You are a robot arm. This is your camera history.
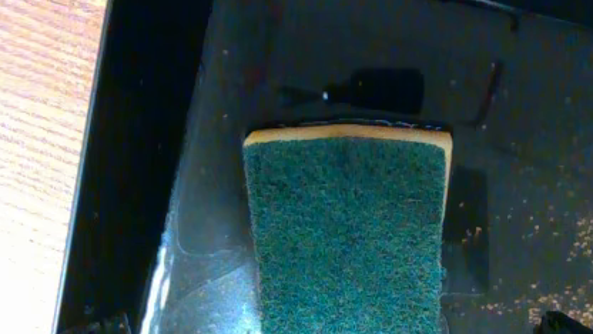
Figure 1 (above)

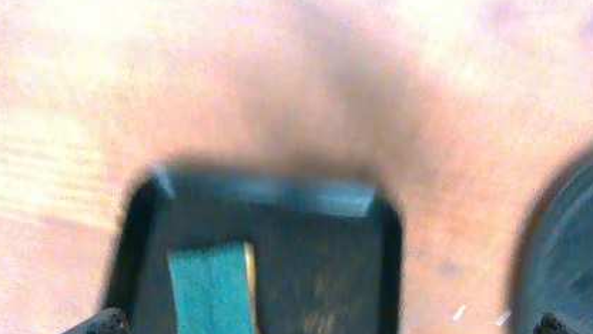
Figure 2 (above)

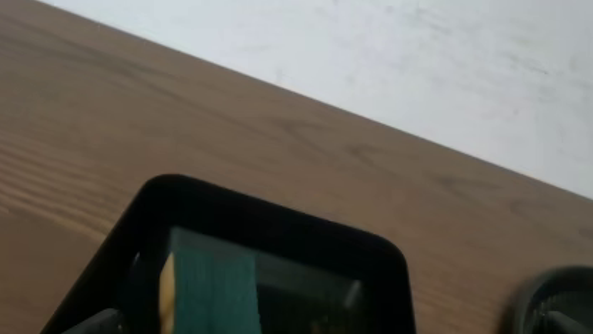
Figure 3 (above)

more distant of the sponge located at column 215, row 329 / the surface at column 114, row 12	The surface at column 114, row 12
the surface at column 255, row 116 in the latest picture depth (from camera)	52.6 centimetres
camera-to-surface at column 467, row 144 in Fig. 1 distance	13.6 centimetres
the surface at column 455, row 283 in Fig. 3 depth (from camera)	38.6 centimetres
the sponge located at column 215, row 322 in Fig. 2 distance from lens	29.8 centimetres
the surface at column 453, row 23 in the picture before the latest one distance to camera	42.7 centimetres
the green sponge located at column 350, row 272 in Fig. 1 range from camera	11.4 centimetres
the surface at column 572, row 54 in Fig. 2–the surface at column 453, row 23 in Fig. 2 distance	11.5 centimetres
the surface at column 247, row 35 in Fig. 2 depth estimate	42.0 centimetres
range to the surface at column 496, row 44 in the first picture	13.1 centimetres
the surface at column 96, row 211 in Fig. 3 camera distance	33.4 centimetres
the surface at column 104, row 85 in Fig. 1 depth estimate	10.6 centimetres
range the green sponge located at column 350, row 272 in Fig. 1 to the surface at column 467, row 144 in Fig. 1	5.5 centimetres
